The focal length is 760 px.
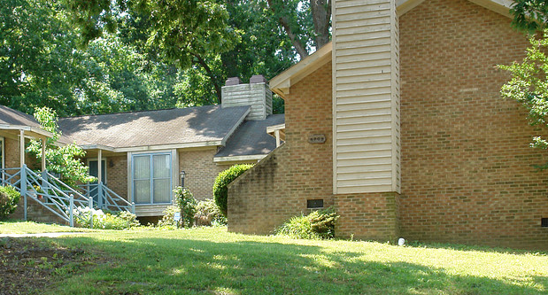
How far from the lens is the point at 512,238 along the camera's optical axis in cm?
1690

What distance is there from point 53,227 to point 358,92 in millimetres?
8999

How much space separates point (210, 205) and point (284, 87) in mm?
7744

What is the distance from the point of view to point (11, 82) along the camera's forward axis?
36.4m

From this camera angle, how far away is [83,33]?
14446 mm

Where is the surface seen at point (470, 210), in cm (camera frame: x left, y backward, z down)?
(-420, -1702, 134)

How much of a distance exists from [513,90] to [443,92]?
1.50 m

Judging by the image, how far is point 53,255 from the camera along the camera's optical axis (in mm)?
9656

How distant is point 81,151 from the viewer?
89.3 feet

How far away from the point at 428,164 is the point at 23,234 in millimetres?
8873

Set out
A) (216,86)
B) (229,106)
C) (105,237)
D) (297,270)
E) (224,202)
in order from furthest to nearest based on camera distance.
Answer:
1. (216,86)
2. (229,106)
3. (224,202)
4. (105,237)
5. (297,270)

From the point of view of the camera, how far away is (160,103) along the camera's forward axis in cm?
4842

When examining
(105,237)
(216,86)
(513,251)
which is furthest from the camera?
(216,86)

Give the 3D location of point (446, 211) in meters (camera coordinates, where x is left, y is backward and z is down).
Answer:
(-3.72, -17.12, 1.37)

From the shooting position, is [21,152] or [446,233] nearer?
[446,233]

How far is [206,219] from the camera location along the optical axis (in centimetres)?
2455

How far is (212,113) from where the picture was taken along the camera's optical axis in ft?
105

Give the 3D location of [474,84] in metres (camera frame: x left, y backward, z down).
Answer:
(-4.34, -17.07, -1.39)

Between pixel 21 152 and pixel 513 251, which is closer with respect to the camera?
pixel 513 251

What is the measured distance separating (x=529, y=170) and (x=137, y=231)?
9.01m

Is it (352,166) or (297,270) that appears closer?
(297,270)

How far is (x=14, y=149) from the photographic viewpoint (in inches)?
1079

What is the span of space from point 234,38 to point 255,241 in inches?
165
